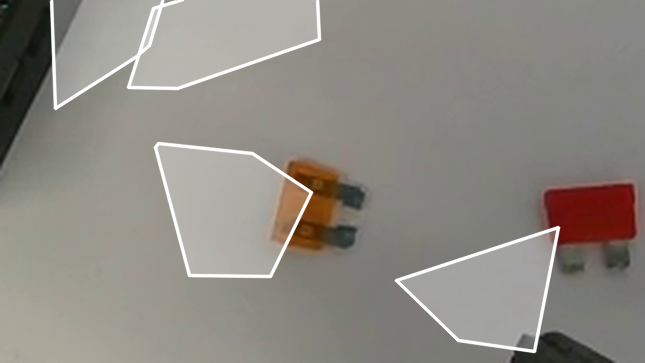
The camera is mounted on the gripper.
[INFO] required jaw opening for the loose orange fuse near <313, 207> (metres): 0.016
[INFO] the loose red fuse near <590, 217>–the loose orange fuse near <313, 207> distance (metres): 0.061
